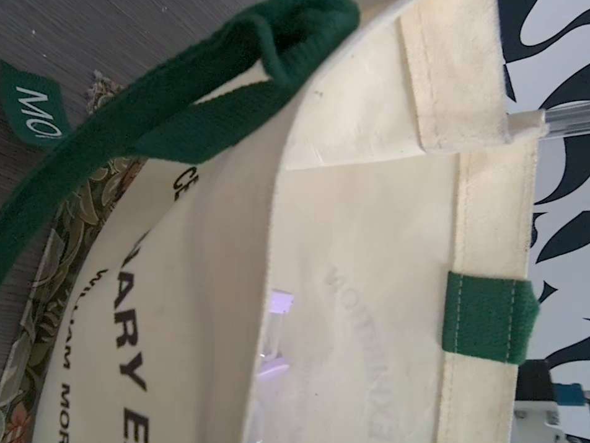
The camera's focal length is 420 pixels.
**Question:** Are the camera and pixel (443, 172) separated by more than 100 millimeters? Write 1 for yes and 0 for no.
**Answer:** 1

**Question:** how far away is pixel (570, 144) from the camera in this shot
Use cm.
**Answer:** roughly 86.2 centimeters

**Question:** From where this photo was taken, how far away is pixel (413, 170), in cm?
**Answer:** roughly 23.8 centimeters

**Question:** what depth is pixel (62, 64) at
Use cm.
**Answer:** roughly 25.2 centimeters

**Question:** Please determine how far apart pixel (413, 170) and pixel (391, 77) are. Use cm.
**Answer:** roughly 6.5 centimeters

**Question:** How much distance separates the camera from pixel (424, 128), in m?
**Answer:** roughly 0.208 meters

